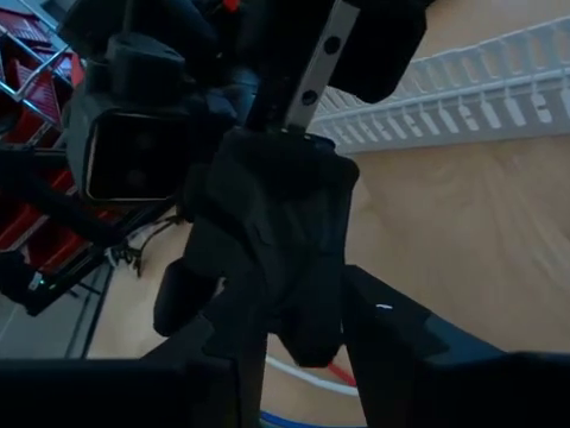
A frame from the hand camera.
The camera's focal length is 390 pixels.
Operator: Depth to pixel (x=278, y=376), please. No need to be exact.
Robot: 28 cm
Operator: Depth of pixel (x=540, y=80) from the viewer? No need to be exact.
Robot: 22 cm
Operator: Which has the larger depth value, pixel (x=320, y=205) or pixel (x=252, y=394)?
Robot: pixel (x=320, y=205)
